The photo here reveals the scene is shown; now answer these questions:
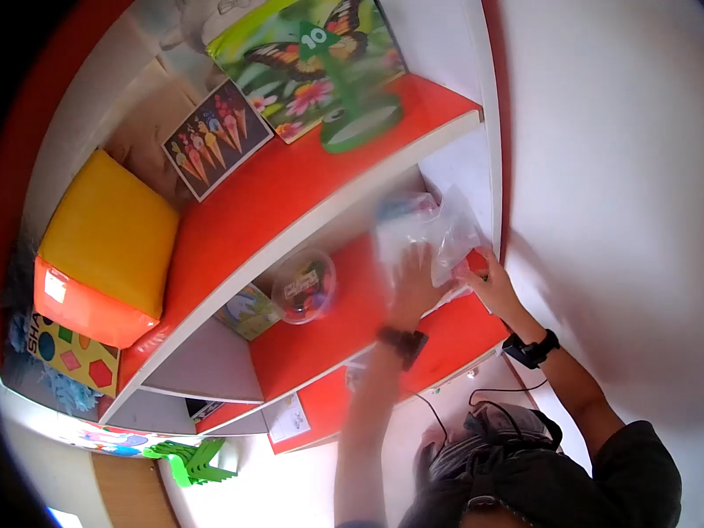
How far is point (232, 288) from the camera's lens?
0.810 ft

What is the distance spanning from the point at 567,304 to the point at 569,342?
0.315 feet

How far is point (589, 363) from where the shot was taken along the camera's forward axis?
0.965 feet

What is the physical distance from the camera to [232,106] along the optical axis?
31.1 cm

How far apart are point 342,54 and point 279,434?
1.189 m

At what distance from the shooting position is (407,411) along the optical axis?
1465 mm

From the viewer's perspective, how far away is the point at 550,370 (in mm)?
296

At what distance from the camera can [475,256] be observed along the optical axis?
0.432 metres

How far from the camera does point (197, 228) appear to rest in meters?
0.341

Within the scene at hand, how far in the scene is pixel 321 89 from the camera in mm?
260

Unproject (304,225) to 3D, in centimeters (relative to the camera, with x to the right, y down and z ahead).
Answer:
(-4.1, -3.3, 22.9)

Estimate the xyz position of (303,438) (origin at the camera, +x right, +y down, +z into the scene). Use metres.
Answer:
(-0.210, 0.663, 0.872)

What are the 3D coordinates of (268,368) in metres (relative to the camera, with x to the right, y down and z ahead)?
(-0.219, 0.263, 0.633)

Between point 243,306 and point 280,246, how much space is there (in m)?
0.461

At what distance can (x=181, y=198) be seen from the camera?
398mm
